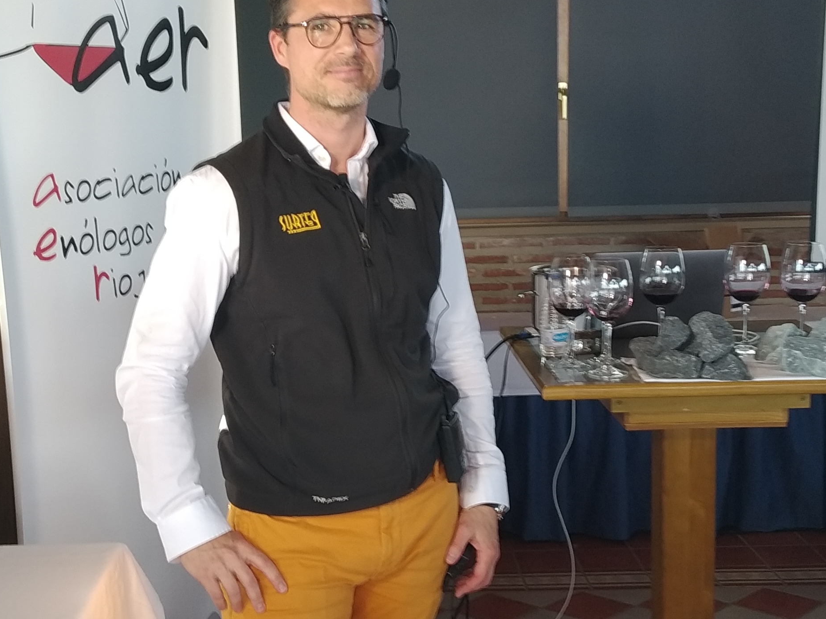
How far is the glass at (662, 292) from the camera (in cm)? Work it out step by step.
Edge pixels: (662, 250), (660, 339)
Actual size ≈ 19.1 cm
Apparent size = √((662 - 660)² + (339 - 250)²) = 89 px
Focal length ≈ 1330 px
Depth = focal length × actual size / apparent size = 1330 × 19.1 / 89 = 285.4 cm
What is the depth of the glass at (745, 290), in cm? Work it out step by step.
Edge pixels: (751, 241), (738, 355)
Actual size ≈ 24.9 cm
Apparent size = √((751 - 738)² + (355 - 241)²) = 115 px
Depth = focal length × actual size / apparent size = 1330 × 24.9 / 115 = 288.0 cm
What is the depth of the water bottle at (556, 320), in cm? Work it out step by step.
Edge pixels: (556, 268), (556, 358)
Actual size ≈ 19.3 cm
Apparent size = 358 - 268 = 90 px
Depth = focal length × actual size / apparent size = 1330 × 19.3 / 90 = 285.2 cm
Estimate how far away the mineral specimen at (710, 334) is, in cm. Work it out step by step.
Edge pixels: (707, 312), (707, 363)
Actual size ≈ 10.5 cm
Apparent size = 363 - 312 = 51 px
Depth = focal length × actual size / apparent size = 1330 × 10.5 / 51 = 273.8 cm
